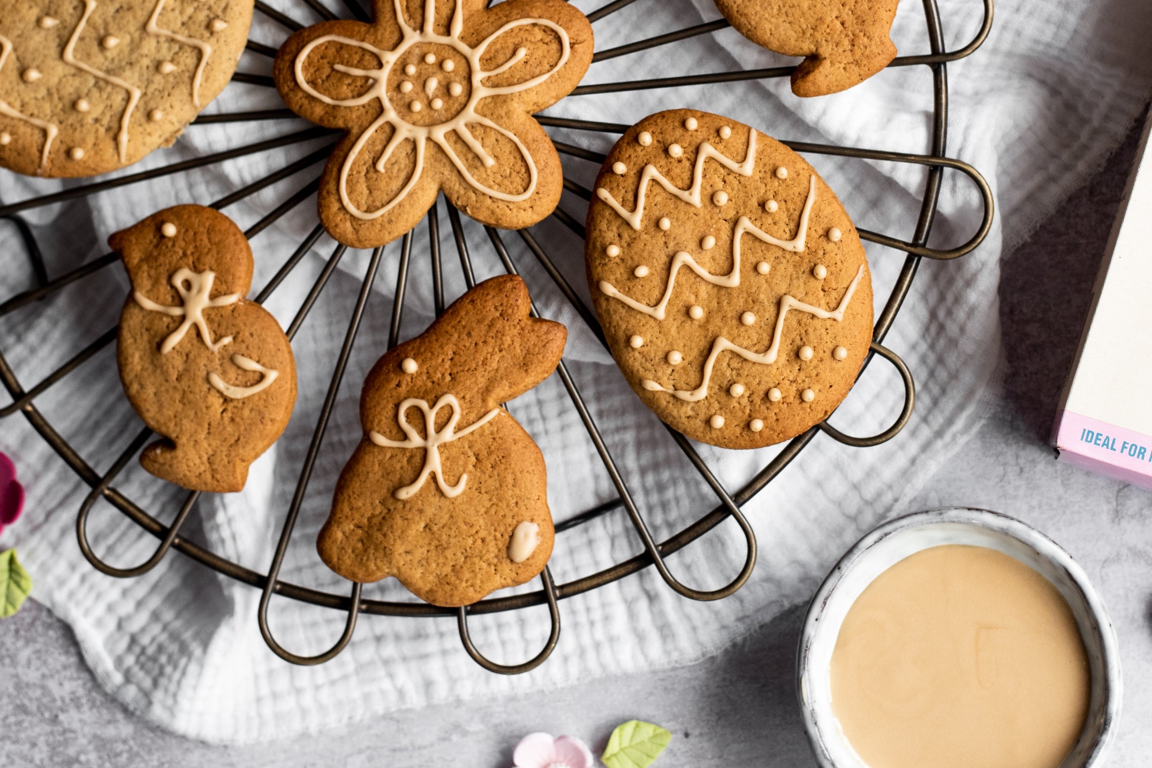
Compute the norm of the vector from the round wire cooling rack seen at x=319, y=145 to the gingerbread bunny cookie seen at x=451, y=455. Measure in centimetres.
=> 10.5 cm.
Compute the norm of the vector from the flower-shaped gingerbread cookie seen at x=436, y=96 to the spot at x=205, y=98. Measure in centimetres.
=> 6.2 cm.
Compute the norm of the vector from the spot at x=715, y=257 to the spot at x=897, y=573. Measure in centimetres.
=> 11.0 cm.
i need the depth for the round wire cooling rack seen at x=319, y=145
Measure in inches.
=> 21.1 in.
